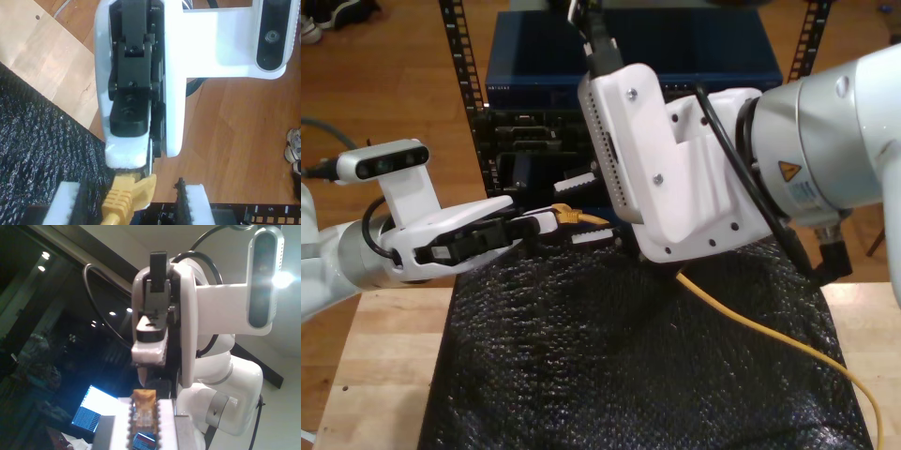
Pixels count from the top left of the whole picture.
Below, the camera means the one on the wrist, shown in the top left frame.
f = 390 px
Operator: What's the depth to the spot at pixel (59, 103)?
A. 66 cm
B. 34 cm
Robot: A
Operator: What's the depth to the spot at pixel (11, 153)?
A. 31 cm
B. 49 cm
C. 77 cm
D. 19 cm
Robot: B
Operator: What's the depth to the spot at pixel (213, 132)?
A. 414 cm
B. 240 cm
Robot: B
Operator: What's the depth to the spot at pixel (220, 110)?
A. 1721 cm
B. 474 cm
C. 249 cm
D. 903 cm
Robot: C
Operator: What's the depth to the spot at pixel (272, 144)?
A. 293 cm
B. 616 cm
Robot: A
